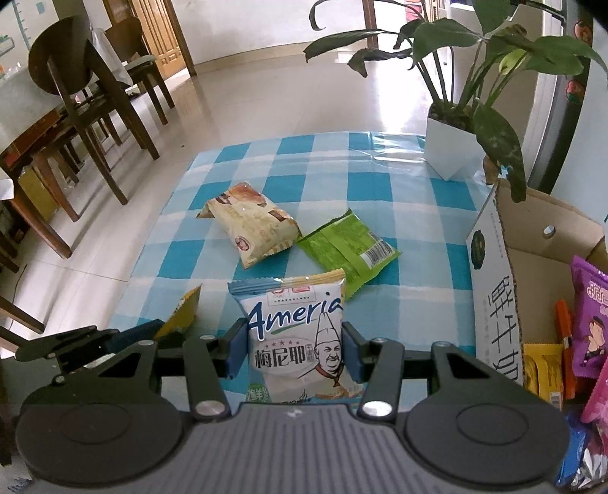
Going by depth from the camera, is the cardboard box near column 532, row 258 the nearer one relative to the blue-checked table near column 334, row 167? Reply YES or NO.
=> YES
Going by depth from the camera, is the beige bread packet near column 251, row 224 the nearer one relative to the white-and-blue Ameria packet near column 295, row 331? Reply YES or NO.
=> NO
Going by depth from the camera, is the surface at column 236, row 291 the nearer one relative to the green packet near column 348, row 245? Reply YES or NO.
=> YES
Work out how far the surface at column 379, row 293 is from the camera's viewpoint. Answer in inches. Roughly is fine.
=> 10 inches
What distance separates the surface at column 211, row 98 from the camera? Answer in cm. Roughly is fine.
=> 157 centimetres
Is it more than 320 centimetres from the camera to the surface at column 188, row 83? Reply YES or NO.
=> NO
